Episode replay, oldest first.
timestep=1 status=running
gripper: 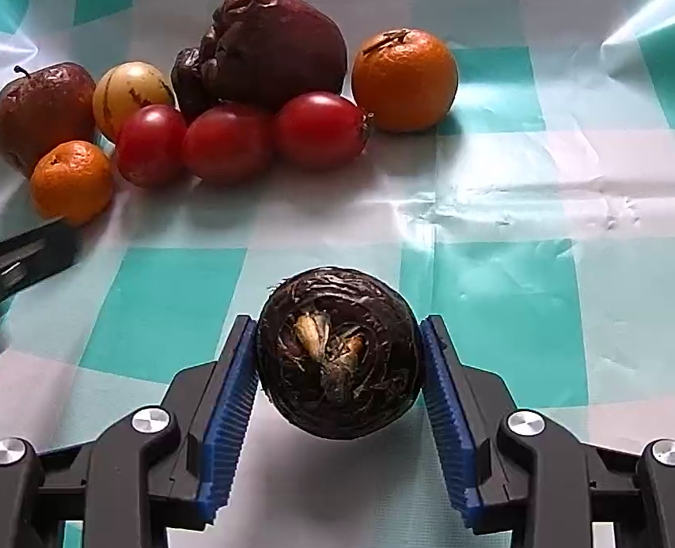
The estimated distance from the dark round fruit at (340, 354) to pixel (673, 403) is 9.6 centimetres.
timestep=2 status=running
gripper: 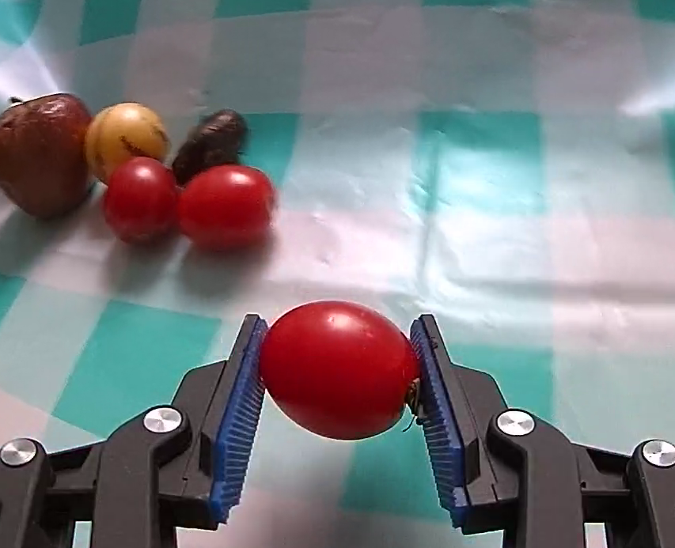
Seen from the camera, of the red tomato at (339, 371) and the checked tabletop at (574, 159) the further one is the checked tabletop.
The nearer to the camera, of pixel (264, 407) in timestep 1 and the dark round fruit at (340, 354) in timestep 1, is the dark round fruit at (340, 354) in timestep 1.
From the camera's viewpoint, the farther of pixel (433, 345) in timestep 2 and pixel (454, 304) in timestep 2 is pixel (454, 304) in timestep 2.
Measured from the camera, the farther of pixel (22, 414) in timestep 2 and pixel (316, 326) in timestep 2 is pixel (22, 414) in timestep 2.
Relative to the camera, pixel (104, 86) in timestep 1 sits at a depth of 20.4 centimetres.
